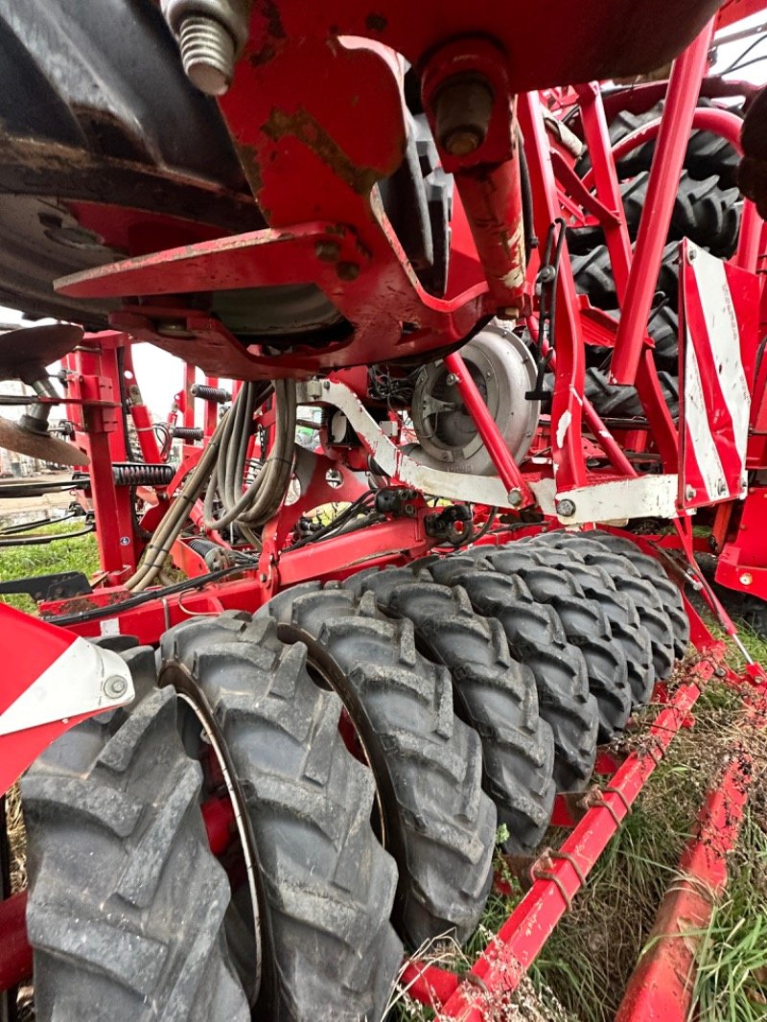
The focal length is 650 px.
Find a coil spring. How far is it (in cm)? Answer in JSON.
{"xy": [141, 474], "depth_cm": 270.9}
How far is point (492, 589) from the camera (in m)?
1.41
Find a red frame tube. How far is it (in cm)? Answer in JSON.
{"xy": [660, 205], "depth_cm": 131.1}
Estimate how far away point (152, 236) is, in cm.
88.1
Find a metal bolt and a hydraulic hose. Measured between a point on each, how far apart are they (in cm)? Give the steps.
Metal bolt: pixel (207, 53), depth ≈ 50.8 cm
Hydraulic hose: pixel (230, 476), depth ≈ 172.3 cm
Offset across the image ≈ 37.9 cm
Depth offset = 172.3 - 50.8 = 121.5 cm
Distance = √(offset across the image² + depth offset²) = √(37.9² + 121.5²) = 127.3 cm
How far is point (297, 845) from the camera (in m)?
0.89
